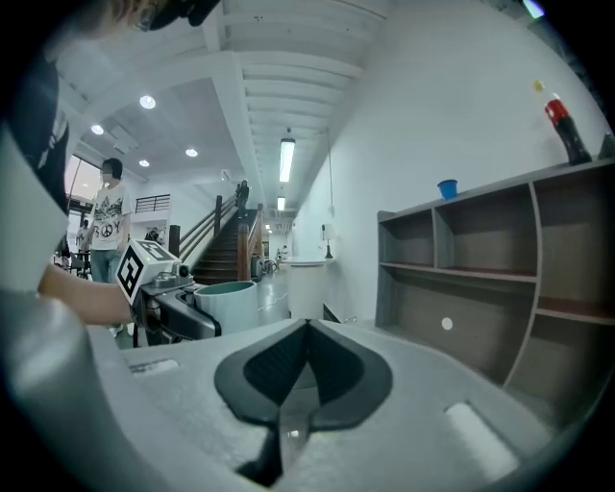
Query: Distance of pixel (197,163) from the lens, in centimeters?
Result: 283.6 centimeters.
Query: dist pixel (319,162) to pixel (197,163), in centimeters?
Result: 313.2 centimeters.
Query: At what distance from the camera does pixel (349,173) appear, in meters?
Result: 1.277 meters.
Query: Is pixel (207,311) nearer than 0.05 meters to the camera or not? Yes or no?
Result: No.
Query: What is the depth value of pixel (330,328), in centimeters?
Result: 9.1 centimeters.
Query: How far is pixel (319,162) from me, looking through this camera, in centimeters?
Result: 219.5 centimeters.
